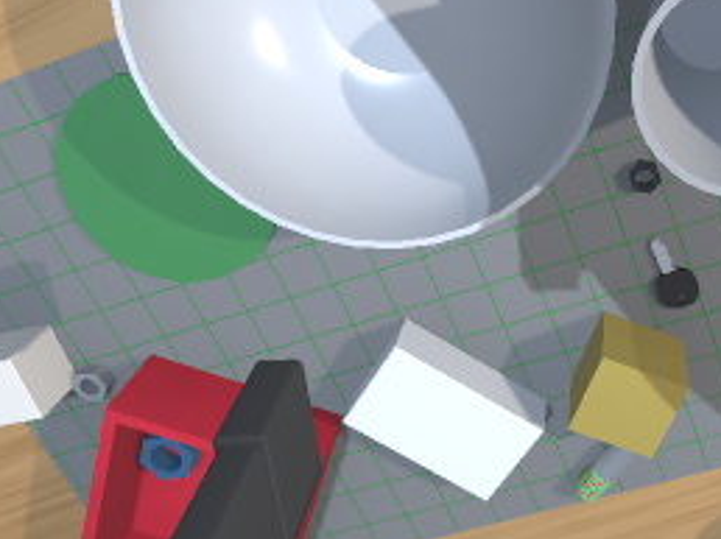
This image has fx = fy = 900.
Which one is closer up, the nut near (x=644, y=185) or the coaster near (x=149, y=191)? Tell me briefly. Going with the nut.
Estimate how far from the lens the spot at (x=702, y=333) is. [cm] Tell me briefly. About 41.2 centimeters from the camera.
how far away is the spot at (x=51, y=389) from the camera in this shot
[cm] Tell me briefly. I'd estimate 49.1 centimeters.
How far off is the battery near (x=605, y=473) from whoever took this picture in cm? Tell me briefly. About 44.4 centimeters from the camera.
Along the viewing direction, how far away is the box near (x=448, y=411) in cm? Tell me briefly. That's 43.3 centimeters.
What is the distance between the camera and the key near (x=674, y=280) in cm? Tell me briefly. The camera is 39.9 centimeters from the key near (x=674, y=280).
